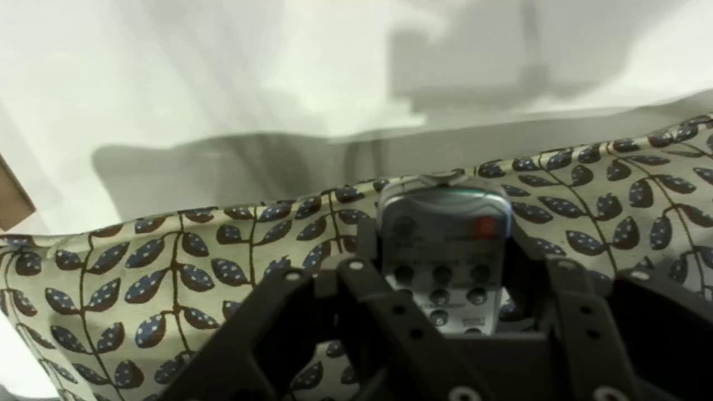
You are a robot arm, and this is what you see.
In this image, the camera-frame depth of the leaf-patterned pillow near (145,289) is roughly 0.198 metres.
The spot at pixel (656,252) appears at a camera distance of 0.205 metres.
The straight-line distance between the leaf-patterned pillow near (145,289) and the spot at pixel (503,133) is 0.243 metres.
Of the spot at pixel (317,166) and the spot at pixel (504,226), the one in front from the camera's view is the spot at pixel (504,226).
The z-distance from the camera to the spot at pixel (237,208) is 0.232 metres.
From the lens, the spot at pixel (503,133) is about 0.290 metres away.
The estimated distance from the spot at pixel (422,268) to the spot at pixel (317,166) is 0.171 metres.
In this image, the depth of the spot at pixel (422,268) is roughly 0.147 metres.
